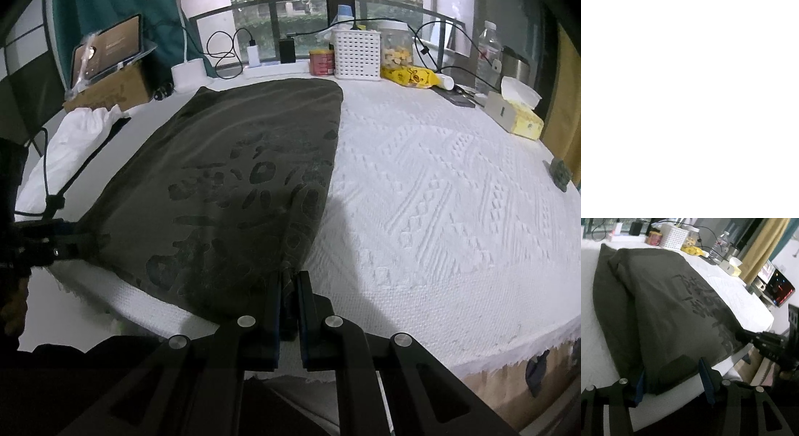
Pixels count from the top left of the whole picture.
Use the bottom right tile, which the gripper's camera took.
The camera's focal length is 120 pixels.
Query: checking depth order, the dark olive T-shirt @ (657, 303) or point (670, 398) nearer the camera?
Result: Point (670, 398) is the nearer one.
Query: What's the camera depth reading for point (650, 421)? Roughly is fine.
Result: About 87 millimeters from the camera.
Query: Please determine whether point (594, 387) is closer to the camera than point (600, 318). Return a boolean.
Result: true
Query: whether point (649, 340) is farther from the viewer than point (680, 242)
Return a boolean.
Result: false
Query: distance from camera to point (602, 270)? Roughly is fine.
Result: Approximately 155 millimeters.
Query: How far from point (649, 340) is the dark olive T-shirt @ (657, 303)? Roughly is fine.
Result: I get 64 millimeters.
